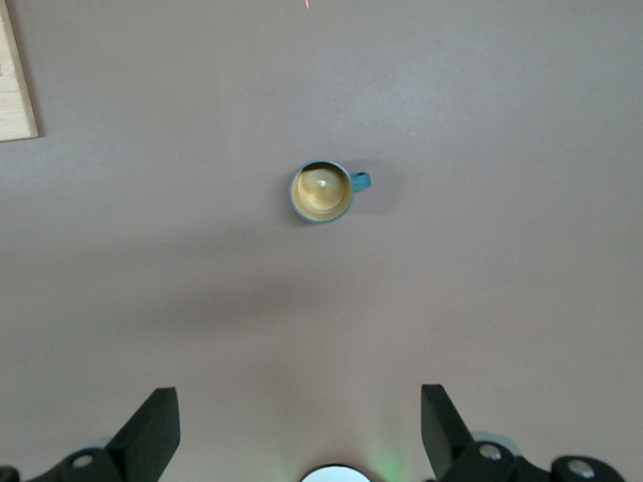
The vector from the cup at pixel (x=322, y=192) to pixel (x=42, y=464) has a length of 27.1 inches.
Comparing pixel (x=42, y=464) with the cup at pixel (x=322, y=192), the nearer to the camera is the cup at pixel (x=322, y=192).
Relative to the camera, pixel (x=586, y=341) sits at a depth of 25.7 inches.
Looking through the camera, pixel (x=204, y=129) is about 23.8 inches away.
